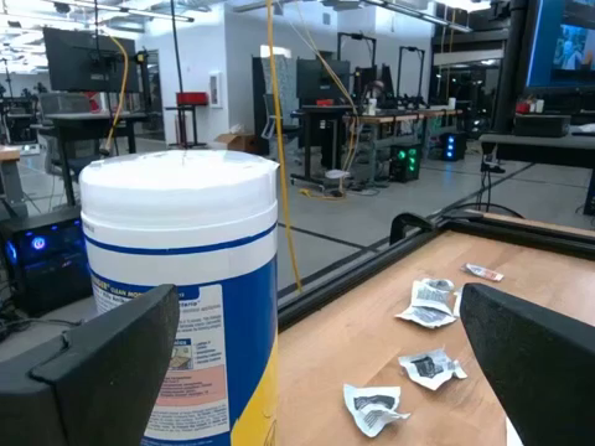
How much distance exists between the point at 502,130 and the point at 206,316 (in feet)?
3.80

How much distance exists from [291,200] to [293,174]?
941 mm

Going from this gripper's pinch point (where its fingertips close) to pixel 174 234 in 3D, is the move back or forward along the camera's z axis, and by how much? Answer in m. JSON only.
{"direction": "forward", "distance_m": 0.066}

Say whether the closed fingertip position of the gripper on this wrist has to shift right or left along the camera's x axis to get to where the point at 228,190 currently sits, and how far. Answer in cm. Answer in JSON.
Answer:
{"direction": "left", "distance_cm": 3.7}

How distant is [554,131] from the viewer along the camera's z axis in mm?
1034

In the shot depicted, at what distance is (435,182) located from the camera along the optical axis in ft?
16.20

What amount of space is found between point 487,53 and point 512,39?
5.16 m

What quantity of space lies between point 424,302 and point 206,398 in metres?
0.34

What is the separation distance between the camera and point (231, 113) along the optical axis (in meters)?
5.95

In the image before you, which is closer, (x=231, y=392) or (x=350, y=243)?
(x=231, y=392)

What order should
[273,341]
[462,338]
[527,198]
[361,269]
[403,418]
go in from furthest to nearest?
[527,198] > [361,269] > [462,338] > [403,418] > [273,341]

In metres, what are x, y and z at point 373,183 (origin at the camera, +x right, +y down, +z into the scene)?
(0.899, -0.462, 4.826)

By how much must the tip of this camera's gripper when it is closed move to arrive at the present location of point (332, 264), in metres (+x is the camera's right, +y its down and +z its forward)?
(0.220, 0.250, 2.513)

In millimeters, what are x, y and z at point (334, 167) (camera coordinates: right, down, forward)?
(433, -663, 4876)

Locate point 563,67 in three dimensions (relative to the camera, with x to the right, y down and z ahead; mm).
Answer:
(708, -415, 1096)

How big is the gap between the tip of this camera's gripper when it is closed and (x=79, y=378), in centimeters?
6.2

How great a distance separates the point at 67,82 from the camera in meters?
2.06

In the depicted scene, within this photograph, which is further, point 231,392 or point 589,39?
point 589,39

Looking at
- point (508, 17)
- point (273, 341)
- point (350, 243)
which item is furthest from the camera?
point (350, 243)

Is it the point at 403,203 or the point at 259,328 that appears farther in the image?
the point at 403,203

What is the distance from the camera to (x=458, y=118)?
18.771 ft

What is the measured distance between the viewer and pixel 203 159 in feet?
0.73

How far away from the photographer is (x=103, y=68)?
7.428 ft

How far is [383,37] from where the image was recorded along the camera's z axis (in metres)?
5.63

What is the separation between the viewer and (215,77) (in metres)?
5.83

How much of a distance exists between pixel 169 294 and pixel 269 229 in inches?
4.32

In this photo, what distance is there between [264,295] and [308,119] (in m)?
4.42
